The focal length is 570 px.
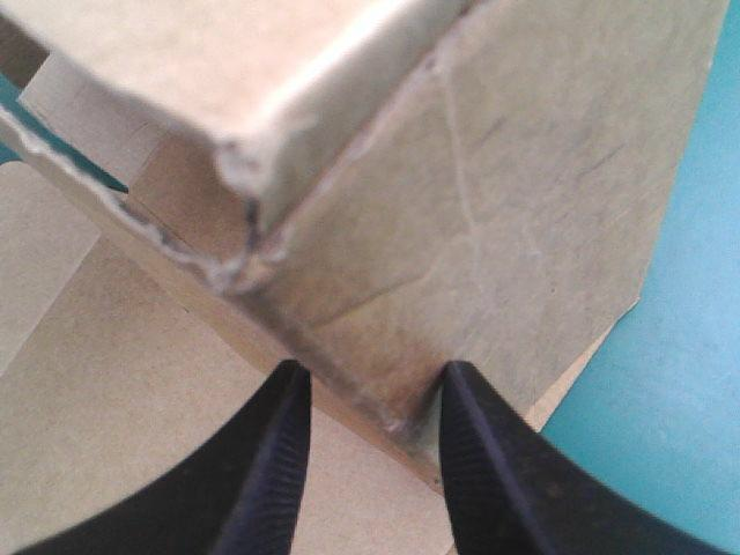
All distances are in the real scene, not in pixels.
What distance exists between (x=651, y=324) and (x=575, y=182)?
0.134 m

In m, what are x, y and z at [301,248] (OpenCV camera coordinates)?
(-0.008, 0.000, 0.070)

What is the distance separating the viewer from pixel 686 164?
233 mm

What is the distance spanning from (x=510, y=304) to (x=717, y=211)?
5.69 inches

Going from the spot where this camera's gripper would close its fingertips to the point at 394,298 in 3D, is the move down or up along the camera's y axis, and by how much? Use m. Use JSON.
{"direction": "up", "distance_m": 0.025}

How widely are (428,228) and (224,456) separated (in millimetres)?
44

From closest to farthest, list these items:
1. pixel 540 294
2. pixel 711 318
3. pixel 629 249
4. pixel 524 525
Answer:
pixel 524 525 < pixel 540 294 < pixel 629 249 < pixel 711 318

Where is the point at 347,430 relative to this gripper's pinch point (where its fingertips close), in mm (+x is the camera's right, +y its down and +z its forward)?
(-11, 46, 127)

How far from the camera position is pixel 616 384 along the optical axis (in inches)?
8.66

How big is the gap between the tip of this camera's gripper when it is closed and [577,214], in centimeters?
5.9

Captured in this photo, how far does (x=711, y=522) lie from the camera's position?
0.643 feet

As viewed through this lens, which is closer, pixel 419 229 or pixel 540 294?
pixel 419 229

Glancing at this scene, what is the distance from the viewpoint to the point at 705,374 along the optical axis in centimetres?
20.9

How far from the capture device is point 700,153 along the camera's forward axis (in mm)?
232

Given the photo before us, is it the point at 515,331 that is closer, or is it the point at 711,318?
the point at 515,331

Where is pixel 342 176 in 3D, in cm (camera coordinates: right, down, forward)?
(-0.3, -0.9, 6.9)

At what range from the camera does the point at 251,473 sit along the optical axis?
77mm

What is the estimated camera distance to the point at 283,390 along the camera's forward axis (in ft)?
0.332

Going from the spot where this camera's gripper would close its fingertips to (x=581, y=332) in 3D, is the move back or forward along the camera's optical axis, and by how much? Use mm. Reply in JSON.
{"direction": "forward", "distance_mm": 64}

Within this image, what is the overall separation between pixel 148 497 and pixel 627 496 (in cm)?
19.2

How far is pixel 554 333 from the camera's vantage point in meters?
0.165

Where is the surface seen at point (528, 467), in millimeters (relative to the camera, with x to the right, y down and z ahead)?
(22, 30, 80)

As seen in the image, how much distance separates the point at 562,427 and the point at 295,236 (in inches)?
7.46

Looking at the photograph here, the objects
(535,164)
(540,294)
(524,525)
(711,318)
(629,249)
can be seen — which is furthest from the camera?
(711,318)

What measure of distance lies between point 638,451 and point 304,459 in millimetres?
151

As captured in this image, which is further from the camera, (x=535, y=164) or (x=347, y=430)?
(x=347, y=430)

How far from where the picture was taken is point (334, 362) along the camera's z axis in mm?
89
